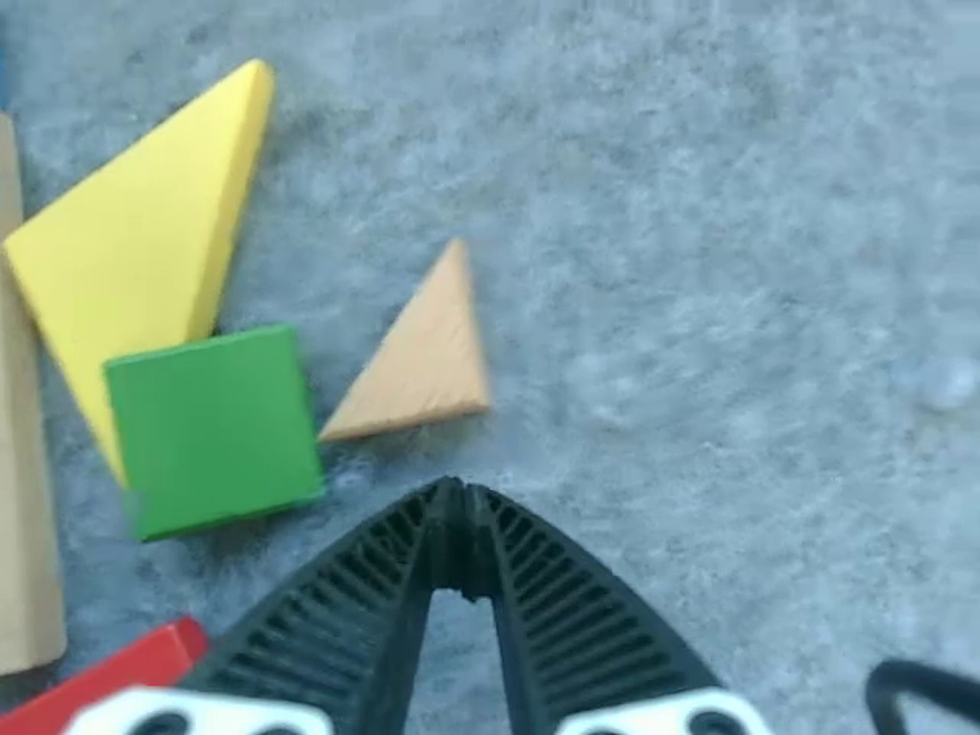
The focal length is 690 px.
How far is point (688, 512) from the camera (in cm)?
13.3
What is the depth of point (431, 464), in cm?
13.9
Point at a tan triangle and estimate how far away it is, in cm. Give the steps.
Position in the image: (412, 360)
Edges: (385, 336), (489, 407)
Size in the image = √((489 − 385)² + (407 − 336)²) = 126 px
Real size ≈ 2.5 cm
Distance = focal length × real size ÷ size in the image = 690 × 2.5 ÷ 126 = 13.7 cm
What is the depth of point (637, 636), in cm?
8.8
